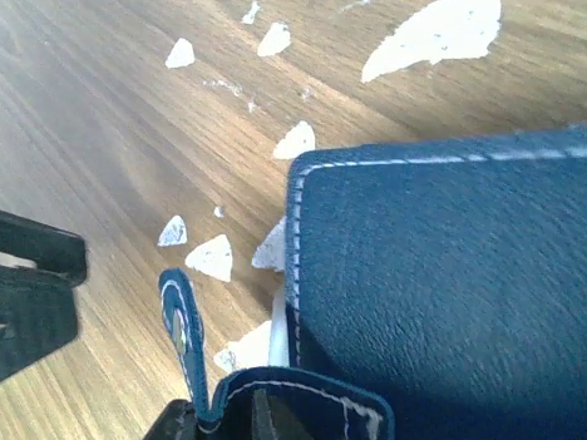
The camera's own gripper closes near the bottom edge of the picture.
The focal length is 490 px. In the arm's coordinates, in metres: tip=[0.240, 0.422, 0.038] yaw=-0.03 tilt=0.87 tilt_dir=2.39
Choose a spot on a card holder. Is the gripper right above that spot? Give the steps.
Card holder: at (460, 317)
Where the gripper would land: (227, 425)
Gap right in the image ≈ 0.039 m
Gap up in the image ≈ 0.020 m
Image right, in the arm's axes = (cos(yaw), sin(yaw)) = (cos(-0.03), sin(-0.03)) = (1.000, -0.030)
Image up, in the arm's axes = (-sin(yaw), cos(yaw)) = (0.030, 1.000)
Move = gap right * image right + gap up * image up = 0.039 * (1.000, -0.030) + 0.020 * (0.030, 1.000) = (0.040, 0.019) m
New position = tip + move = (0.240, 0.422) + (0.040, 0.019) = (0.280, 0.441) m
Length of the move = sqrt(0.040^2 + 0.019^2) = 0.044 m
Lined up (within 0.02 m)? 0.044 >= 0.02, so no
